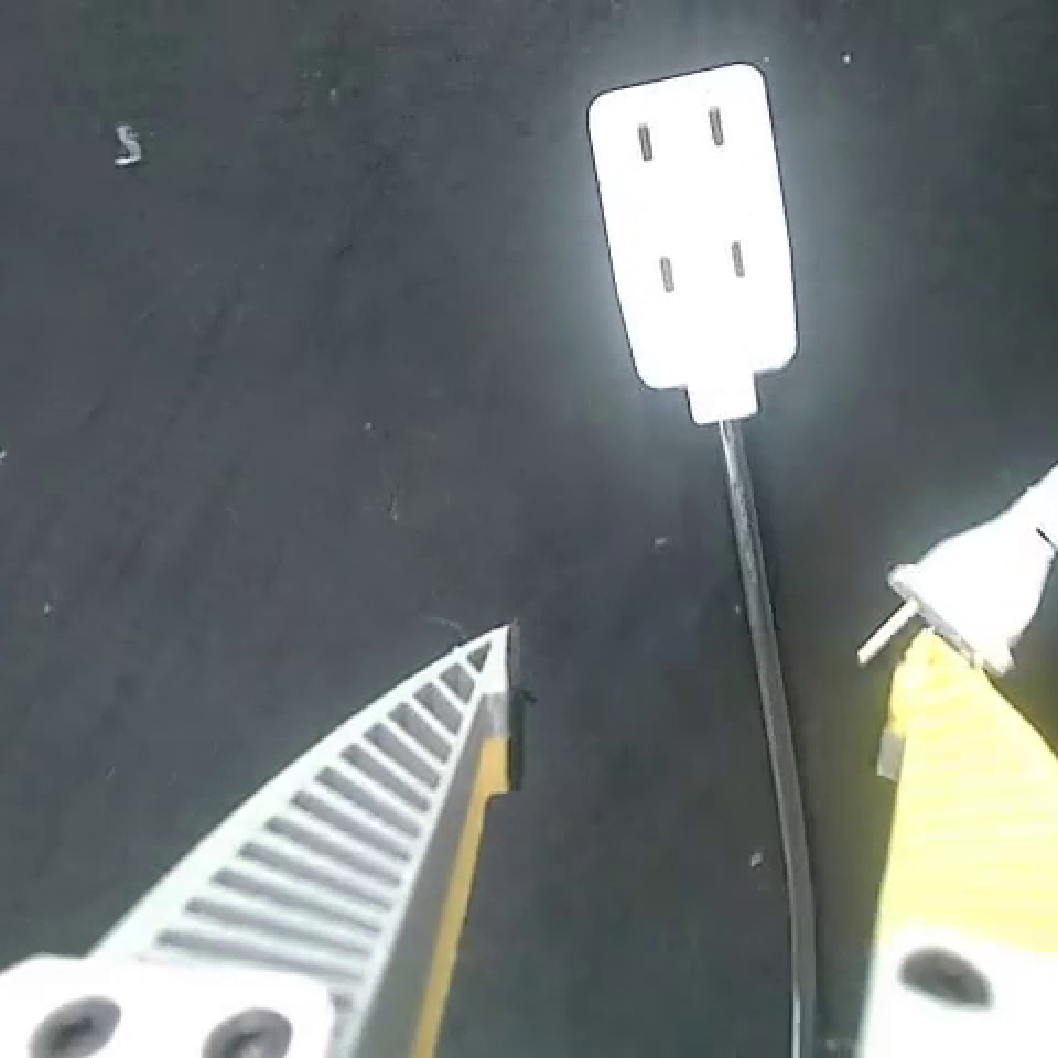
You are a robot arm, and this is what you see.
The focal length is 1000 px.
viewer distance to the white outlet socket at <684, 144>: 15.4 cm
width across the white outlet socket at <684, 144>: 2.7 cm
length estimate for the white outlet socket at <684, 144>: 5.4 cm
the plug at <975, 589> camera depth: 16.3 cm
